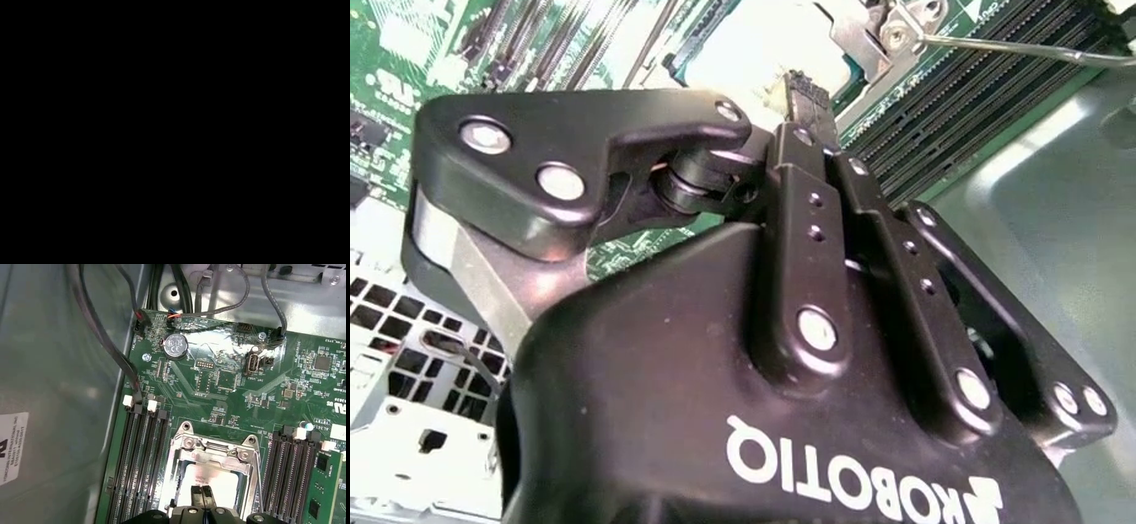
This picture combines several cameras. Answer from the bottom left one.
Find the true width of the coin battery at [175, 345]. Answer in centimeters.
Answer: 2.1cm
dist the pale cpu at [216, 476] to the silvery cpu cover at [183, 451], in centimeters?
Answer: 3.2cm
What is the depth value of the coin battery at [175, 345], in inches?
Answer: 7.2in
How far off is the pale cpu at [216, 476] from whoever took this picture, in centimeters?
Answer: 17.2cm
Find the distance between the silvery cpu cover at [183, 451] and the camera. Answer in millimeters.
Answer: 177mm
